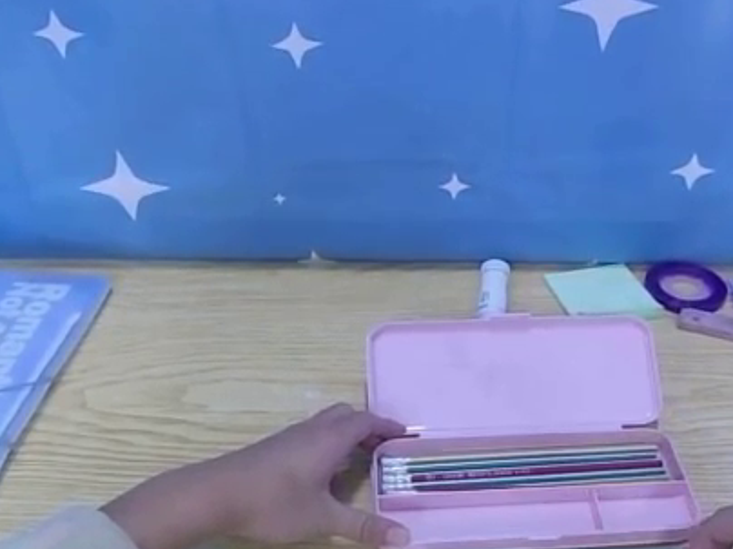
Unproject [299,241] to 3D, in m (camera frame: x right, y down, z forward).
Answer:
(-0.055, -0.029, 0.724)

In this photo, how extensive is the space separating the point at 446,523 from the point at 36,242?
433 millimetres

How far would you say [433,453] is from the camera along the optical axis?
0.560 metres

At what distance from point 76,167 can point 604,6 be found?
1.343 ft

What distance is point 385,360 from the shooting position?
22.89 inches

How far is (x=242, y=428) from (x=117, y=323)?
0.163m

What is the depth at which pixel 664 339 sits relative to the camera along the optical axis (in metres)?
0.652

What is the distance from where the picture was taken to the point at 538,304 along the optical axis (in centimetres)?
69.5

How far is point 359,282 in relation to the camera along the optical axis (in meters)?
0.743

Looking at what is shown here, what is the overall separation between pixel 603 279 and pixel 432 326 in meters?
0.209

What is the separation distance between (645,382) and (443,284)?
0.221 meters

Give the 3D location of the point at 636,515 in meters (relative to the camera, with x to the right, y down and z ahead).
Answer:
(0.165, 0.164, 0.502)

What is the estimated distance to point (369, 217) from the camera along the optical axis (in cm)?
70.7

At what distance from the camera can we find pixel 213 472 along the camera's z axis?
45.0cm

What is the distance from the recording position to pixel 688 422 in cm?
58.4

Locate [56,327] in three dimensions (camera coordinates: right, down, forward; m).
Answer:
(-0.233, 0.046, 0.672)

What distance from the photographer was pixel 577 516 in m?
0.504
